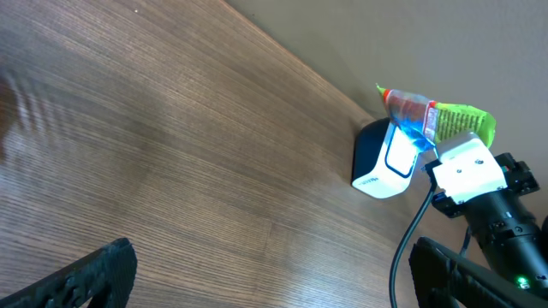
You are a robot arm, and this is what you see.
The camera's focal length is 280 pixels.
**Give the depth of pixel column 145, row 240 relative to the camera.**
approx. 271 mm

**How far does the camera sit from pixel column 163, row 71?**
approx. 329 mm

**how much farther is pixel column 470, row 250 compared to pixel column 123, row 119**
approx. 376 mm

**What's the distance to pixel column 15, row 118 from the camera position?**
approx. 239 mm

